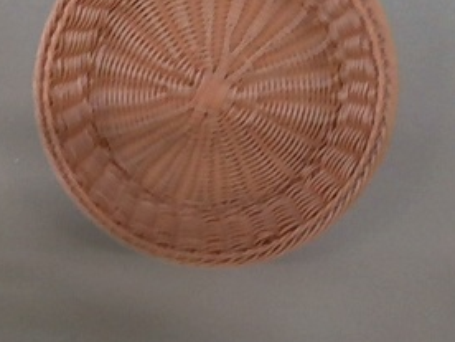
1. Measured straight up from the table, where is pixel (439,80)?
Approximately 0.000 m.
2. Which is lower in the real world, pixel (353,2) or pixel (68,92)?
Pixel (68,92).
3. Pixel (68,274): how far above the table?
Approximately 0.000 m.
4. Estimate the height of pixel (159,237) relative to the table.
Approximately 0.045 m.
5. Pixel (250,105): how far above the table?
Approximately 0.016 m.
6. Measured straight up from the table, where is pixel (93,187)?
Approximately 0.043 m.
